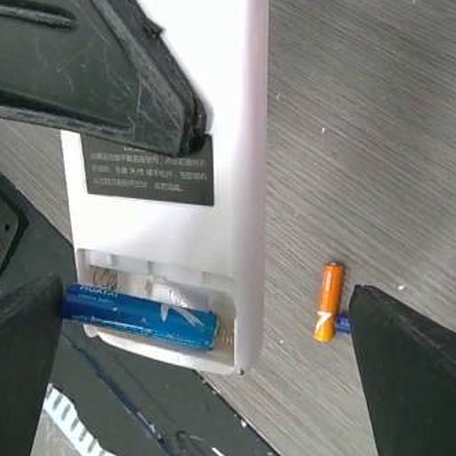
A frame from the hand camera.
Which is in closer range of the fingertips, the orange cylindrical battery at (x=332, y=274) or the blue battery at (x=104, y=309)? It would be the blue battery.
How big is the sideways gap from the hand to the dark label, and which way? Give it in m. Best guess: 0.020 m left.
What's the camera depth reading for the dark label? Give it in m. Close to 0.134 m.
